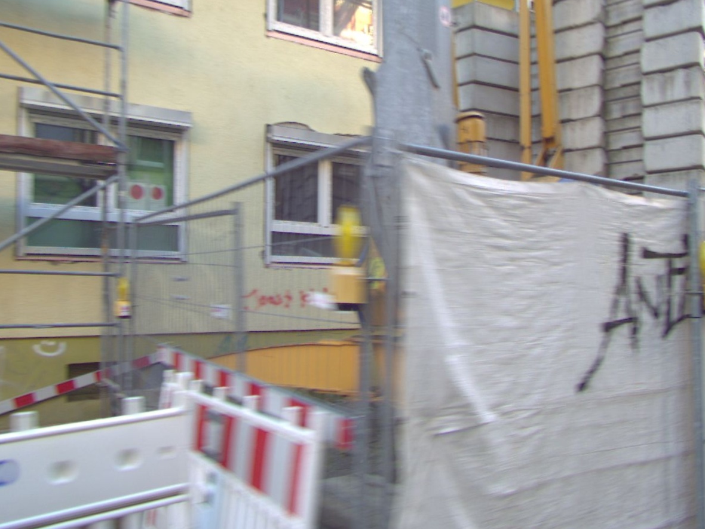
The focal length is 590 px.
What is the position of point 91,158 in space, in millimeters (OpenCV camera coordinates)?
(-2368, -924, 5137)

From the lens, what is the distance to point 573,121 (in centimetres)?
585

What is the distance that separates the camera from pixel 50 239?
18.8 ft

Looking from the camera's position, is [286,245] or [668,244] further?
[286,245]

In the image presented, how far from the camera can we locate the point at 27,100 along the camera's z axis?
563 centimetres

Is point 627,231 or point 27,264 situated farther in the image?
point 27,264

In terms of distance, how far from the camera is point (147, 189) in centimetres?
645

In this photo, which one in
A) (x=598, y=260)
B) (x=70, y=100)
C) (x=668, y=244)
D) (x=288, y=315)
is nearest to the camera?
(x=598, y=260)

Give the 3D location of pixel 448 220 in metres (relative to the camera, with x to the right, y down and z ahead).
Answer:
(0.34, -0.15, 2.17)

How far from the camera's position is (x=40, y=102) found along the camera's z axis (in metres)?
5.70

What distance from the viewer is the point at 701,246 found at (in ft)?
9.60

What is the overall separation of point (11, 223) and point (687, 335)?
220 inches

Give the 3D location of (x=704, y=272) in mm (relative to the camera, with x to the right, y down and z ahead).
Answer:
(1651, 40, 2977)

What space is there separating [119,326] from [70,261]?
94cm

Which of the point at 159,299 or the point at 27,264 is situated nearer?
the point at 27,264

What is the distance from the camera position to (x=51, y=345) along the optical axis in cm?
571

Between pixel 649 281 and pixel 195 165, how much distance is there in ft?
16.5

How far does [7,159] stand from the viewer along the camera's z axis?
5.21m

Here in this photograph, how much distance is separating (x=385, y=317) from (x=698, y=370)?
1783 millimetres

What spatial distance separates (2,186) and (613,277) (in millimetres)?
5387

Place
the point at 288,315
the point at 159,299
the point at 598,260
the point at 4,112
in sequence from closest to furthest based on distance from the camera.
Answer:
the point at 598,260 → the point at 4,112 → the point at 159,299 → the point at 288,315

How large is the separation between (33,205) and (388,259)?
4974mm

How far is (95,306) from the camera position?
5939mm
